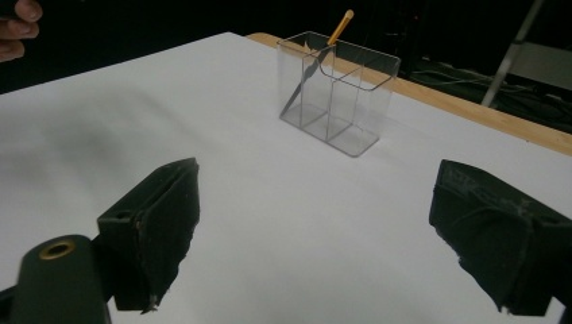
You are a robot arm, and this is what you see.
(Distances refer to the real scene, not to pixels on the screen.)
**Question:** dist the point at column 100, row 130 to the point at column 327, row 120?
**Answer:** 11.3 inches

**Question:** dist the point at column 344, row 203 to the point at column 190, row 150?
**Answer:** 7.4 inches

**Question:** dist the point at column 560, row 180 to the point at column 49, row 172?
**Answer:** 21.8 inches

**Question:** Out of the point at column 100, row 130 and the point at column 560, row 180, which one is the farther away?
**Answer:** The point at column 100, row 130

